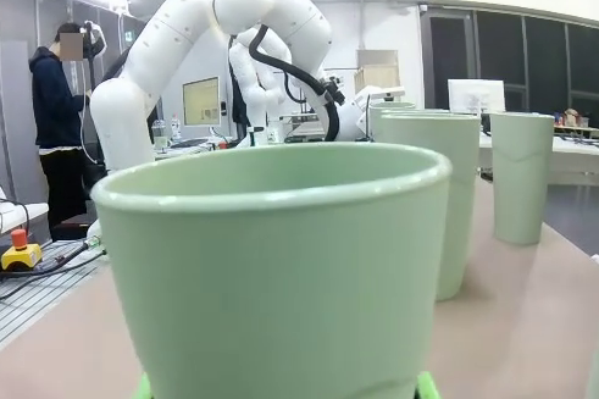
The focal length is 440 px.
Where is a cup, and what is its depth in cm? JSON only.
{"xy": [284, 359], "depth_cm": 7.0}
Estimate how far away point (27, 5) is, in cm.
343.8
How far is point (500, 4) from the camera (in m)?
4.073
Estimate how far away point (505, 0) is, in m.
4.034
